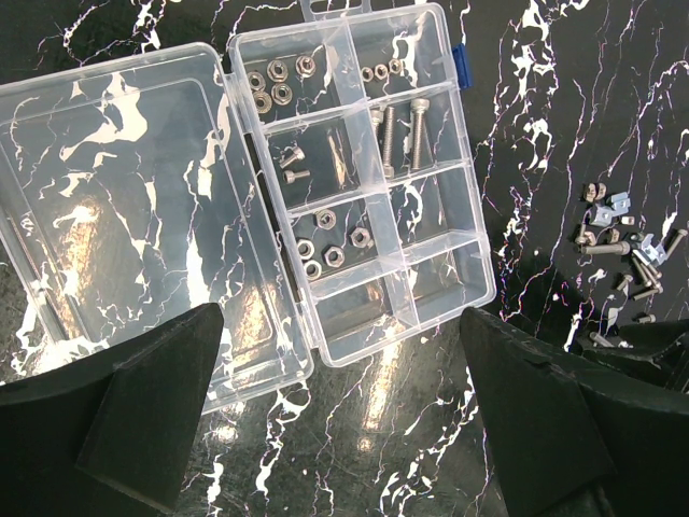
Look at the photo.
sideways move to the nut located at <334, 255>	Left 7 mm.
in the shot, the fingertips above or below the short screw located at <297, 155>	Below.
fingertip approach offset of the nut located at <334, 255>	110 mm.
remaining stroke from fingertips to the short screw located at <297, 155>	146 mm.
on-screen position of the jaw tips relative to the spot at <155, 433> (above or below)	Above.
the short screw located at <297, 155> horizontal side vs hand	Left.
